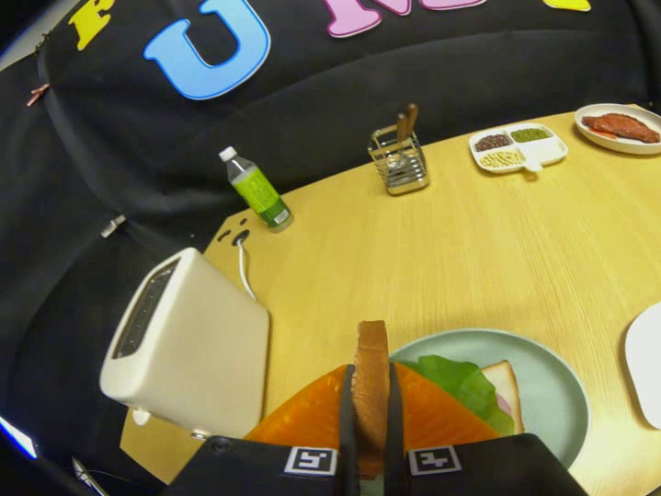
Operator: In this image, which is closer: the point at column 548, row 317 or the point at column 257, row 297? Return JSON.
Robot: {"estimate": "point at column 548, row 317"}
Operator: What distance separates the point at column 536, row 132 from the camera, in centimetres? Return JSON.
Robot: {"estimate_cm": 41.8}
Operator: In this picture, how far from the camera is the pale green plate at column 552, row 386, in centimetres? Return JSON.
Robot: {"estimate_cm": 16.6}
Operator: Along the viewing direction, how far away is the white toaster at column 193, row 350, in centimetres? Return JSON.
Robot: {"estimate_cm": 24.0}
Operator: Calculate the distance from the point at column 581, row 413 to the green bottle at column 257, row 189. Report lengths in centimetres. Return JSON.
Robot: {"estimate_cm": 61.7}
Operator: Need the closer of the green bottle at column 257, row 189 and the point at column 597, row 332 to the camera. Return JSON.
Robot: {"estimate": "point at column 597, row 332"}
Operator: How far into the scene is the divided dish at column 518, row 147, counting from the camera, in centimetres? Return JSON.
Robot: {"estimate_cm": 41.1}
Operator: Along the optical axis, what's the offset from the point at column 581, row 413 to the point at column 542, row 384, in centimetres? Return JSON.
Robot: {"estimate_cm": 4.5}
